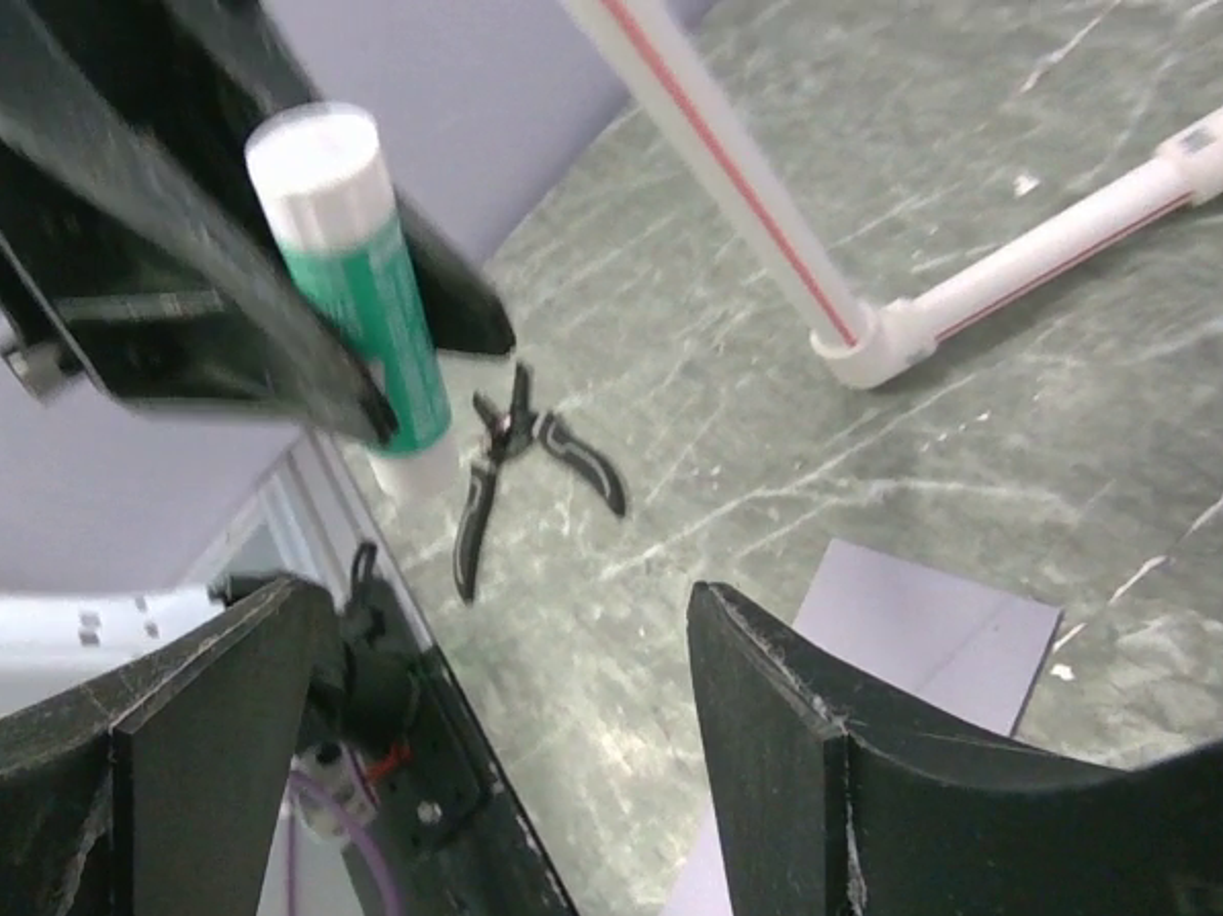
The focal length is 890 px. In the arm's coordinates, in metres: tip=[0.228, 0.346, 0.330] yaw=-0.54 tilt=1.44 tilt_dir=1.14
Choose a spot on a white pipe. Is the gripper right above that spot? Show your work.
White pipe: pixel (836, 318)
Where the gripper would land: (983, 842)
Error right in the picture ≈ 0.005 m, ignoring height (the point only appears left of the landing spot because of the viewpoint)
Error up in the picture ≈ 0.222 m
Picture right, in the arm's axes = (cos(yaw), sin(yaw)) = (cos(-0.54), sin(-0.54)) = (0.858, -0.514)
Picture up, in the arm's axes = (-sin(yaw), cos(yaw)) = (0.514, 0.858)
Move = error right × picture right + error up × picture up = 0.005 × (0.858, -0.514) + 0.222 × (0.514, 0.858) = (0.118, 0.188) m
New position = tip + move = (0.228, 0.346) + (0.118, 0.188) = (0.346, 0.534) m
Distance to move = √(0.118² + 0.188²) = 0.222 m
Lined up (within 0.02 m)? 0.222 ≥ 0.02, so no
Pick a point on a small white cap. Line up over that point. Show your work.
Small white cap: pixel (414, 476)
Where the gripper would land: (983, 842)
Error right in the picture ≈ -0.019 m
Error up in the picture ≈ 0.028 m
Picture right, in the arm's axes = (cos(yaw), sin(yaw)) = (cos(-0.54), sin(-0.54)) = (0.858, -0.514)
Picture up, in the arm's axes = (-sin(yaw), cos(yaw)) = (0.514, 0.858)
Move = error right × picture right + error up × picture up = -0.019 × (0.858, -0.514) + 0.028 × (0.514, 0.858) = (-0.002, 0.034) m
New position = tip + move = (0.228, 0.346) + (-0.002, 0.034) = (0.226, 0.380) m
Distance to move = √((-0.002)² + 0.034²) = 0.034 m
Lined up before the move (within 0.02 m)? 0.034 ≥ 0.02, so no
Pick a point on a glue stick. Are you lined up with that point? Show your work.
Glue stick: pixel (318, 169)
Where the gripper would land: (983, 842)
Error right in the picture ≈ 0.011 m, ignoring height (the point only appears left of the landing spot because of the viewpoint)
Error up in the picture ≈ 0.044 m
Picture right, in the arm's axes = (cos(yaw), sin(yaw)) = (cos(-0.54), sin(-0.54)) = (0.858, -0.514)
Picture up, in the arm's axes = (-sin(yaw), cos(yaw)) = (0.514, 0.858)
Move = error right × picture right + error up × picture up = 0.011 × (0.858, -0.514) + 0.044 × (0.514, 0.858) = (0.032, 0.032) m
New position = tip + move = (0.228, 0.346) + (0.032, 0.032) = (0.260, 0.378) m
Distance to move = √(0.032² + 0.032²) = 0.045 m
Lined up (within 0.02 m)? 0.045 ≥ 0.02, so no
